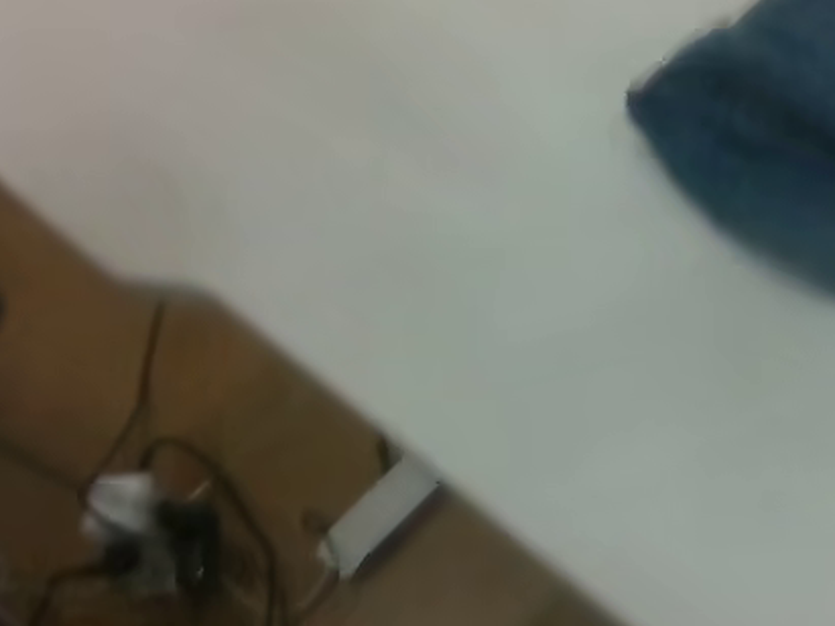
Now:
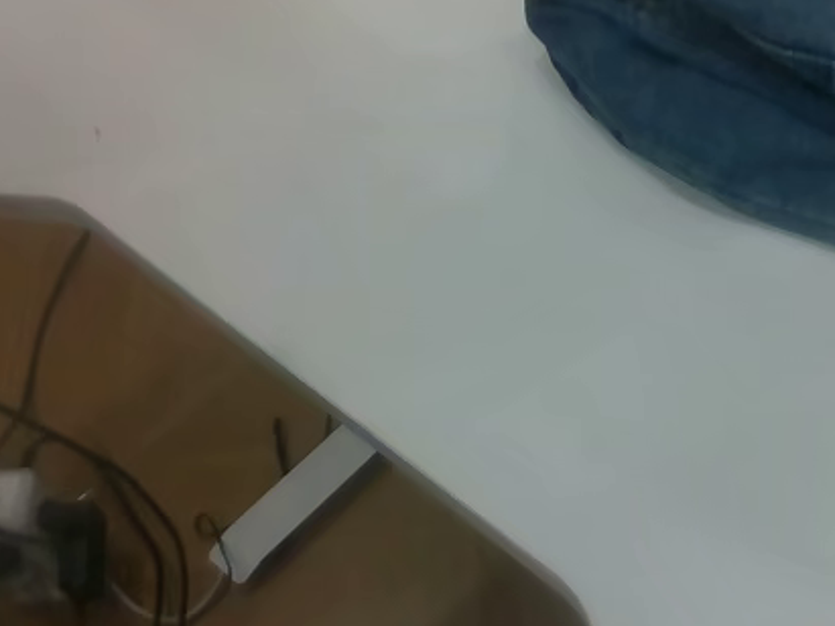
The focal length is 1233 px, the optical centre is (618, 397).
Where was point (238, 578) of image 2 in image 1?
[345, 572]
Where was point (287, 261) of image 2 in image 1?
[411, 347]
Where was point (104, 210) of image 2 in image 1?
[242, 296]
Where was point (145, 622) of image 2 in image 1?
[257, 615]
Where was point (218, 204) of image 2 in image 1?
[346, 290]
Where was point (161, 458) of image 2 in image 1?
[268, 456]
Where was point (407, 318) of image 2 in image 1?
[523, 404]
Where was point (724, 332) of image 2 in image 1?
[822, 420]
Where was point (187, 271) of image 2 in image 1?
[321, 357]
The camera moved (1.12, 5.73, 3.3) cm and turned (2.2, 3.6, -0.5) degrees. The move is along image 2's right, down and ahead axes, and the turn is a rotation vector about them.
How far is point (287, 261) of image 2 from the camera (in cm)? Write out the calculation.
Match in image 1: (411, 347)
Lens distortion: small
Corrected for the turn = (411, 347) rotated by (-2.2, -3.6, 0.5) degrees = (331, 392)
Disparity in y = 392 - 261 = 131 px
Pixels from centre = 392 - 397 = -5 px
Depth = (focal length * move down - pixels from centre * move ahead) / disparity = (1233 * 5.73 - (-5) * 3.3) / 131 = (7065.09 - (-16.5)) / 131 = 7081.59 / 131 = 54.1 cm
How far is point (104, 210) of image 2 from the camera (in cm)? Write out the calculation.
Match in image 1: (242, 296)
Lens distortion: small
Corrected for the turn = (242, 296) rotated by (-2.2, -3.6, 0.5) degrees = (157, 338)
Disparity in y = 338 - 210 = 128 px
Pixels from centre = 338 - 397 = -59 px
Depth = (focal length * move down - pixels from centre * move ahead) / disparity = (1233 * 5.73 - (-59) * 3.3) / 128 = (7065.09 - (-194.7)) / 128 = 7259.79 / 128 = 56.7 cm
